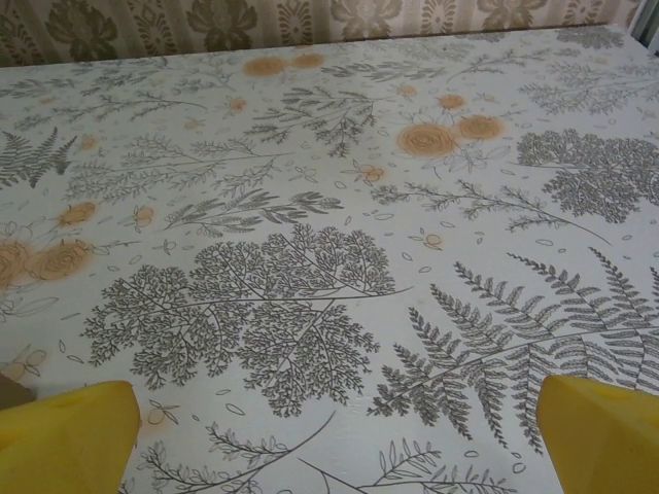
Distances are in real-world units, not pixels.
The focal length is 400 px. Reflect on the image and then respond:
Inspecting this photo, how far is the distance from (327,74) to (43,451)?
345 mm

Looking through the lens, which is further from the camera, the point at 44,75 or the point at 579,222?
the point at 44,75

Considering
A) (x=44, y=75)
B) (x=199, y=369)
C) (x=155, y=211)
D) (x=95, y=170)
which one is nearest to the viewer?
(x=199, y=369)

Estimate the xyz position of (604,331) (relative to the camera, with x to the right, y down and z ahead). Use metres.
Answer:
(0.123, 0.039, 0.180)

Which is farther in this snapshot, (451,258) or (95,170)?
(95,170)

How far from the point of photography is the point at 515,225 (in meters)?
0.225

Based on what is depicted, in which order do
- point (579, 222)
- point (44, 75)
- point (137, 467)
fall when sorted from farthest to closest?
point (44, 75), point (579, 222), point (137, 467)

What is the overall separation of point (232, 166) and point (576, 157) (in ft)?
0.749

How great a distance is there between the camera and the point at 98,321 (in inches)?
7.86

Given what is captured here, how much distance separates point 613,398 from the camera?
0.075 meters

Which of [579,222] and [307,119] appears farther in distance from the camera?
[307,119]

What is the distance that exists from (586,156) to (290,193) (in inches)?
7.62

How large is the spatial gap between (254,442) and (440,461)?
0.236 ft

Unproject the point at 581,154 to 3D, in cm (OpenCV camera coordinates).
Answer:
(16.3, -6.0, 26.2)

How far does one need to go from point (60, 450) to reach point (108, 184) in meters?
0.241

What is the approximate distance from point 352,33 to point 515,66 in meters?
0.162

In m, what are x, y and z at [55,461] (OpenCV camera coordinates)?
(-0.047, 0.036, 0.067)

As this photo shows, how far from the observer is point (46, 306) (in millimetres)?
207

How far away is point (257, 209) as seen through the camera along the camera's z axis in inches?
9.65

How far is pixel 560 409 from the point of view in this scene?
0.087 metres

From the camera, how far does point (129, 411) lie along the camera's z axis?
93mm

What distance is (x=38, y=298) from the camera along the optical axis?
211mm

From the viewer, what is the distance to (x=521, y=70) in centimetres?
33.9
